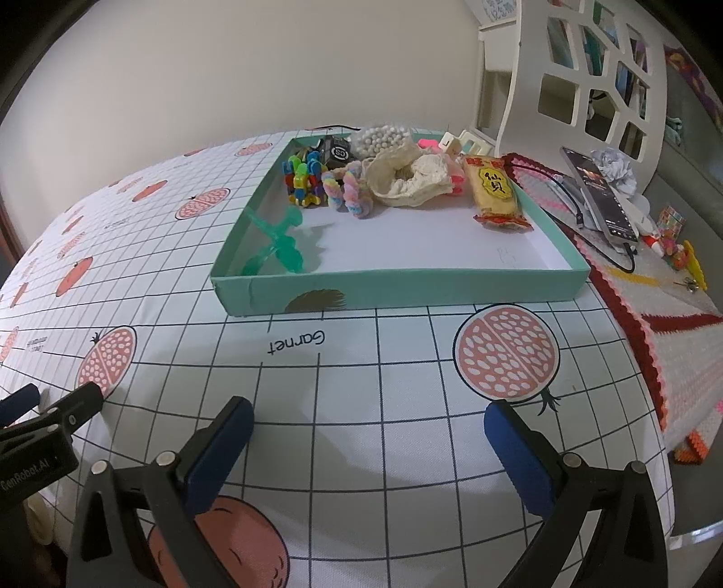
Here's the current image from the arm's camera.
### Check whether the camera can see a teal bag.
no

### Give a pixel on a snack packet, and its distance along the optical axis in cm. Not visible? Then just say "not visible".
(495, 192), 19.3 cm

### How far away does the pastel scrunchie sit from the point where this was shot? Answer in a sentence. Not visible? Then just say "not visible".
The camera is 19.5 cm from the pastel scrunchie.

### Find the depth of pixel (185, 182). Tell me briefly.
Approximately 32.2 cm.

